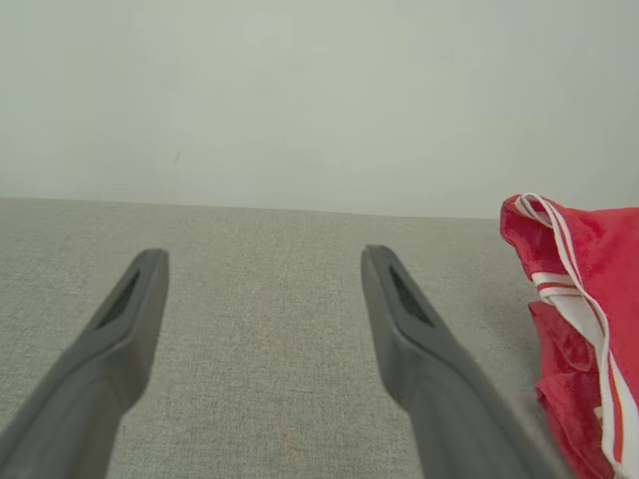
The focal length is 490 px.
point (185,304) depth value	31.6 cm.
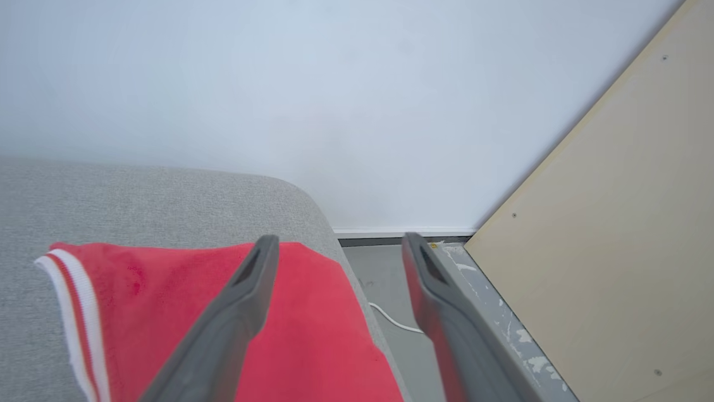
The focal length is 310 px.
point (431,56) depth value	58.2 cm.
